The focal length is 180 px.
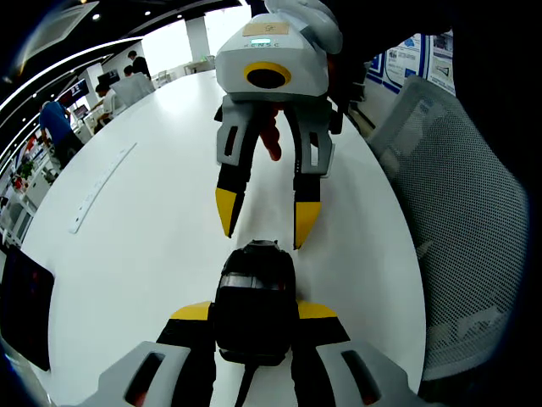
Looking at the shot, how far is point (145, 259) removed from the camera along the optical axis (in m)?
0.188

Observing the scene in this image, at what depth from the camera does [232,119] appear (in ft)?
0.452

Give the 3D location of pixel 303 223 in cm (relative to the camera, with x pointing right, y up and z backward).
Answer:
(3.7, -0.8, -15.4)

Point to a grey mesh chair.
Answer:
(457, 213)

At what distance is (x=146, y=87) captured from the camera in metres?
1.068

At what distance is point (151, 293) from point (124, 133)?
646 millimetres

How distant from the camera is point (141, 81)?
39.20 inches

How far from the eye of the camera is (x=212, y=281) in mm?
172

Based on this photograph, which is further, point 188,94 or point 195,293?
point 188,94

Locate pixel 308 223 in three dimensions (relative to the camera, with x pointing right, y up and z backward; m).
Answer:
(0.041, -0.008, -0.154)

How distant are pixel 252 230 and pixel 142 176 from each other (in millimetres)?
251

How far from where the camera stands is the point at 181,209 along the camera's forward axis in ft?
0.763

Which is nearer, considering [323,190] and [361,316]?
[361,316]

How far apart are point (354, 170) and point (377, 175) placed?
46mm

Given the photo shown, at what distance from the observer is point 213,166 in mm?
281

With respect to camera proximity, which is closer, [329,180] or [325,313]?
[325,313]

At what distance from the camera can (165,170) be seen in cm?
29.1

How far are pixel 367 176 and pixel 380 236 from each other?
11.4cm
